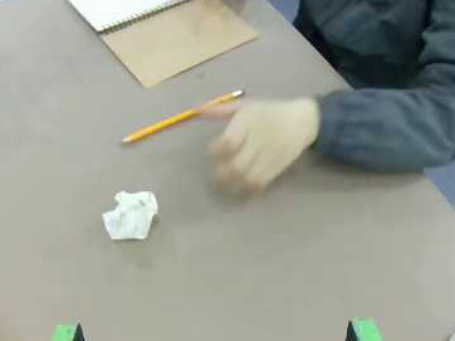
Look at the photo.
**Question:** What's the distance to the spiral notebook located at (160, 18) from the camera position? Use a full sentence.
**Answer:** In this image, the depth of the spiral notebook located at (160, 18) is roughly 684 millimeters.

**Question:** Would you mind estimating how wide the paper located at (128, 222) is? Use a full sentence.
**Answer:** A grasp on the paper located at (128, 222) requires a jaw opening of about 57 millimeters.

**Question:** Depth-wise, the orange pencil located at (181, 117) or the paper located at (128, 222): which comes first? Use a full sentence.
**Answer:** The orange pencil located at (181, 117) and the paper located at (128, 222) differ in depth, and the closer of them is the paper.

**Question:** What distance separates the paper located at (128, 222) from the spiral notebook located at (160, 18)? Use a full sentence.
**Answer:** The distance of the paper located at (128, 222) from the spiral notebook located at (160, 18) is about 365 millimeters.

